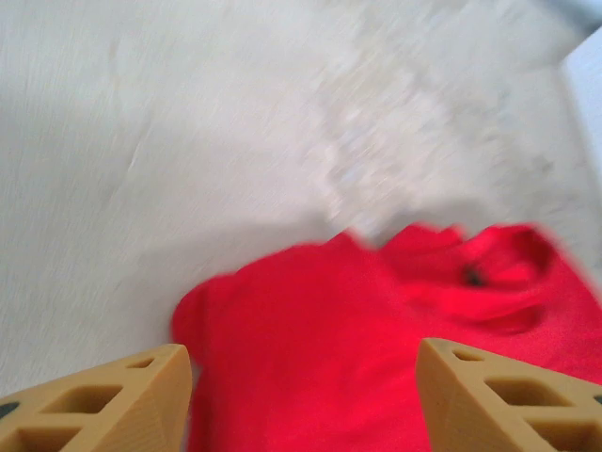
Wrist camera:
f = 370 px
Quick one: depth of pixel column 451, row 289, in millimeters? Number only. 190
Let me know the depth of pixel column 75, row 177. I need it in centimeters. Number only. 15.3
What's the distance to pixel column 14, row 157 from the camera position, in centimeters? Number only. 14.3
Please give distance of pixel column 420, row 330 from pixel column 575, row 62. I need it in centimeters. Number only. 50.7
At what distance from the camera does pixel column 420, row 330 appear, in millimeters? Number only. 165
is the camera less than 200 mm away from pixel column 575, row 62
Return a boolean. False
